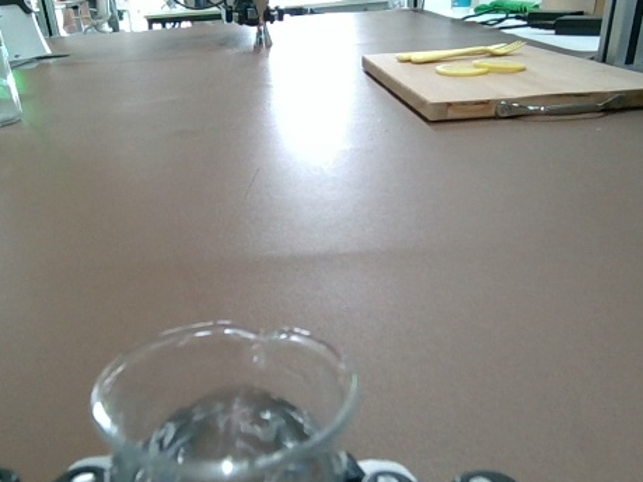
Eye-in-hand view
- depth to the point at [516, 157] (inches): 15.8
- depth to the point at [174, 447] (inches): 5.0
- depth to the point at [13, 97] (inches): 23.3
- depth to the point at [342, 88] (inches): 25.9
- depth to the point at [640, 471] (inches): 6.1
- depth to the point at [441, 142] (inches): 17.4
